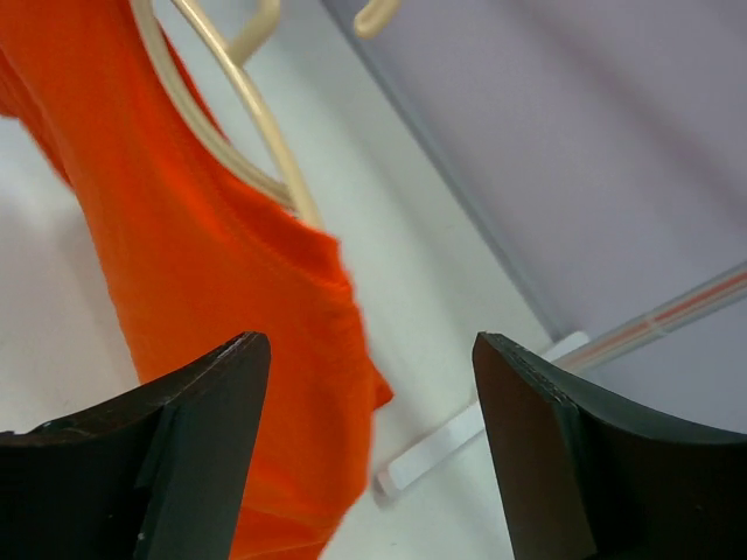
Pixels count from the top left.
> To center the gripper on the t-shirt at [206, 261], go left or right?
left
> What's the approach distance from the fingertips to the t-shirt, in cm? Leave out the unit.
7.4
